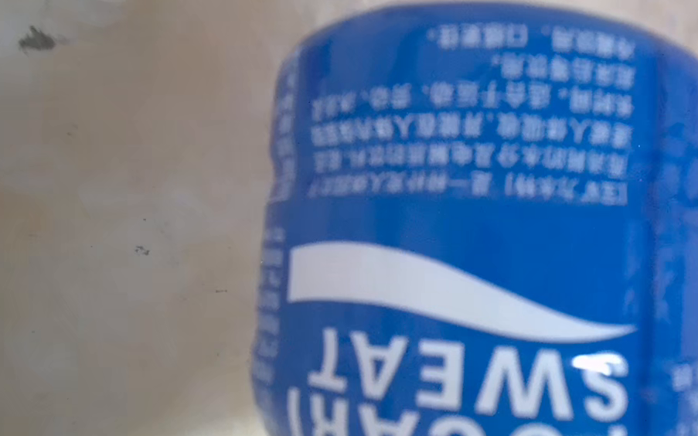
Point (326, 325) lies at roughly 6 cm from the camera.
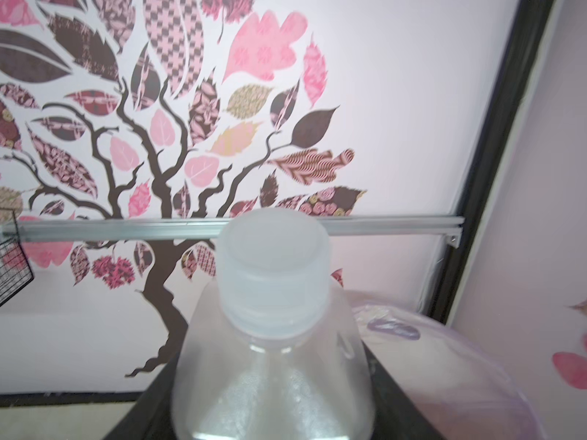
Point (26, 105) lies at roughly 35 cm from the camera.
